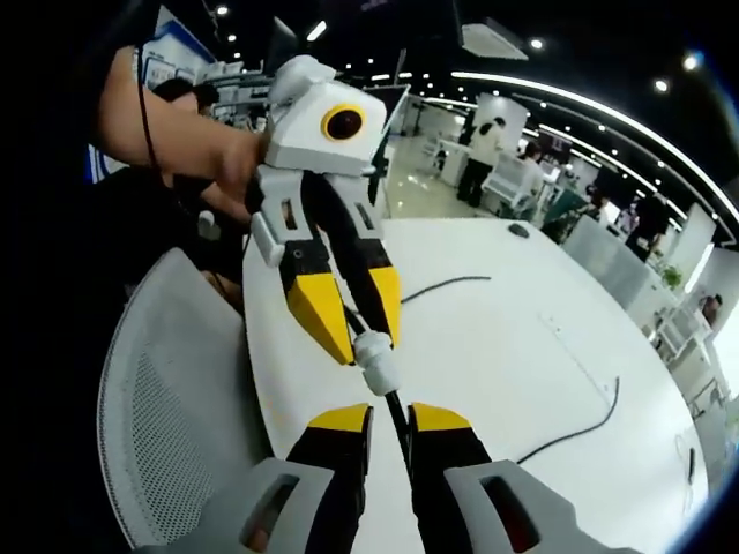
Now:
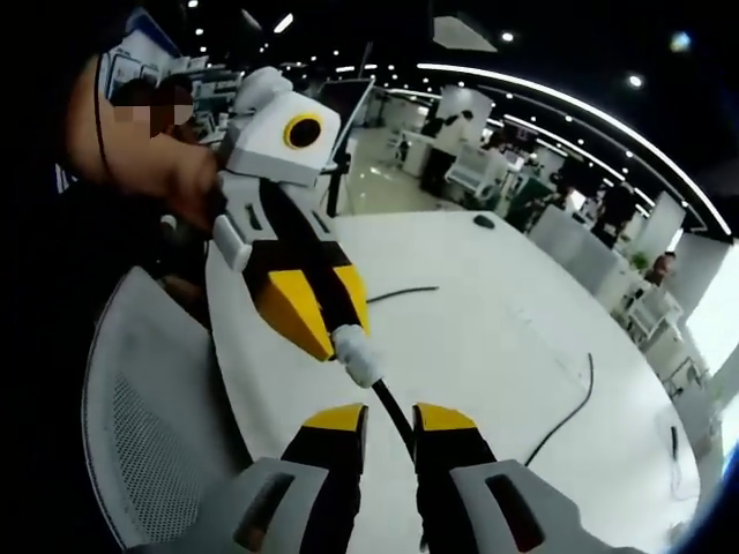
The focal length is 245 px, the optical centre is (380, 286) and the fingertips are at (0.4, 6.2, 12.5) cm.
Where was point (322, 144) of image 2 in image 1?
[365, 135]
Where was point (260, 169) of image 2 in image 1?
[299, 162]
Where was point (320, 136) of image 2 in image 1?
[362, 128]
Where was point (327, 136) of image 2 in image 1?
[370, 126]
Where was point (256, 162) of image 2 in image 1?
[295, 156]
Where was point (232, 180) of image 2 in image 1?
[271, 175]
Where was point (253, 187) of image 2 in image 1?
[294, 180]
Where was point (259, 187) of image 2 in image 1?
[301, 179]
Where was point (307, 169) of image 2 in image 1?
[350, 160]
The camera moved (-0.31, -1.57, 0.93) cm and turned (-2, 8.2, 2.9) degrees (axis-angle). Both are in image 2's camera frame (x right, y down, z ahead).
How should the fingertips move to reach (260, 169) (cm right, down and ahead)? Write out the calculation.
Match in image 1: (299, 162)
Lens distortion: too large to triangulate
Estimated depth: about 14.1 cm
Right of the camera: about -8.4 cm
Down from the camera: about -8.2 cm
Offset = (right, down, depth) - fingertips = (-8.4, -8.2, 14.1) - (0.4, 6.2, 12.5) = (-8.8, -14.4, 1.6) cm
Would the fingertips close on that exact spot? no
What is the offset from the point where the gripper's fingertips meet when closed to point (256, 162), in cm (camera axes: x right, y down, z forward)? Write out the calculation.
Match in image 1: (295, 156)
Lens distortion: too large to triangulate
Estimated depth: about 13.5 cm
Right of the camera: about -8.4 cm
Down from the camera: about -8.5 cm
Offset = (right, down, depth) - fingertips = (-8.4, -8.5, 13.5) - (0.4, 6.2, 12.5) = (-8.8, -14.7, 1.0) cm
Would the fingertips close on that exact spot? no
